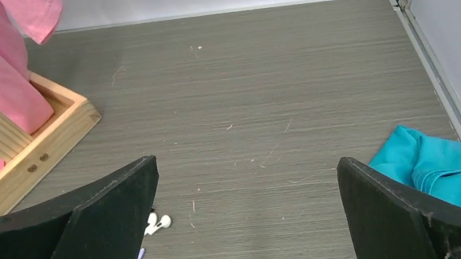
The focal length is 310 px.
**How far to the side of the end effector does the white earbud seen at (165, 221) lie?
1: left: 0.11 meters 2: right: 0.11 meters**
1

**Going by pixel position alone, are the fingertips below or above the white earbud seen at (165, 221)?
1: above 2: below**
1

